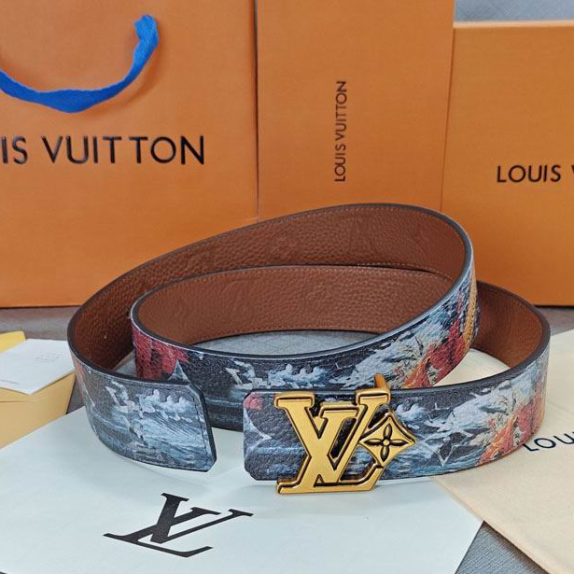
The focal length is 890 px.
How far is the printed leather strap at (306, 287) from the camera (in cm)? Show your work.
Opposite edges: (75, 368), (549, 327)
Physical size ≈ 23.3 cm
Size in pixels = √((549 − 75)² + (368 − 327)²) = 476 px
Distance = focal length × physical size / size in pixels = 890 × 23.3 / 476 = 43.6 cm
